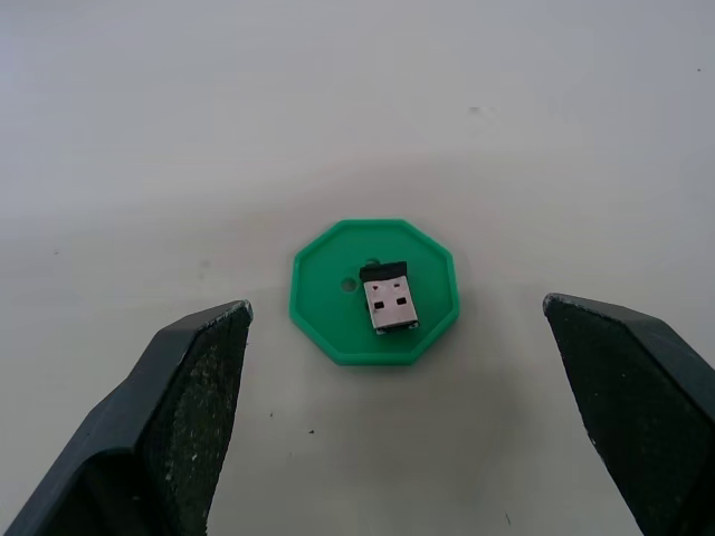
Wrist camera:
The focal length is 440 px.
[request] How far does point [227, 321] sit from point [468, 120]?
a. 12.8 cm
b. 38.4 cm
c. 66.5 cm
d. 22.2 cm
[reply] a
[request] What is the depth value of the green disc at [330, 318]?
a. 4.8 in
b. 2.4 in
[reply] a
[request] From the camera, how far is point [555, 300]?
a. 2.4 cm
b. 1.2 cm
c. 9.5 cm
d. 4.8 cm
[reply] c
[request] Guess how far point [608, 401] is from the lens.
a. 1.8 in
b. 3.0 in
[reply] b
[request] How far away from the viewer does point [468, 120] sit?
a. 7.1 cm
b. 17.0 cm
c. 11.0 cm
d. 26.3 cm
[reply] b
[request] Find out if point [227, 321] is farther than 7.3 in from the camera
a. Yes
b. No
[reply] b
